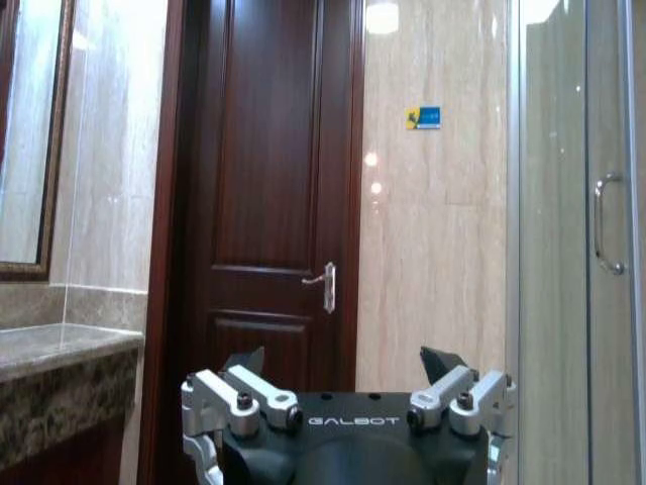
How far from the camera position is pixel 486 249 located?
1133 mm

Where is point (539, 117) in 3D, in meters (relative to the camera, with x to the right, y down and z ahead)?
(0.704, -0.319, 1.076)

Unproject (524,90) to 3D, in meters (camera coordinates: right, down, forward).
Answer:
(0.679, -0.401, 1.118)

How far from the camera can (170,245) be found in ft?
4.241

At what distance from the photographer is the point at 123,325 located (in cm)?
127.2

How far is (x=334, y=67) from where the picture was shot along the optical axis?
4.491 ft

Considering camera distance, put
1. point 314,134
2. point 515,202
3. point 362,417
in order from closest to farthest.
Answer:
point 362,417
point 515,202
point 314,134

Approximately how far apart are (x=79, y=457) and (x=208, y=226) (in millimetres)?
728

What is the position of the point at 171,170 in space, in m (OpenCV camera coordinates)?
(-0.618, -0.229, 1.304)

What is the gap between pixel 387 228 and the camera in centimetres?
118.5

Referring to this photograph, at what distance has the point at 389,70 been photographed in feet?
4.056

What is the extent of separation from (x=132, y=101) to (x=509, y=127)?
58.37 inches

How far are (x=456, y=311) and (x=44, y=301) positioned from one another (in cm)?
152.0

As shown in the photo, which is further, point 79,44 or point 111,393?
point 79,44

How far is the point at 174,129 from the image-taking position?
1.316m

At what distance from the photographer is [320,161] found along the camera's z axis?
134.2 centimetres

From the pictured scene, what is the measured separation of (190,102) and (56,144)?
511 mm

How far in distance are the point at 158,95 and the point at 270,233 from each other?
2.087ft

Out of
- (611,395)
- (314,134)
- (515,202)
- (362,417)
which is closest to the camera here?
(362,417)

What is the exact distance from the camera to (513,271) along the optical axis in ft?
3.563

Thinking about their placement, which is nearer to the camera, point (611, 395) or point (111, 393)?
point (611, 395)

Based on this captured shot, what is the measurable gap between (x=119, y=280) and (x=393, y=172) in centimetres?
112.4

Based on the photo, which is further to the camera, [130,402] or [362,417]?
[130,402]
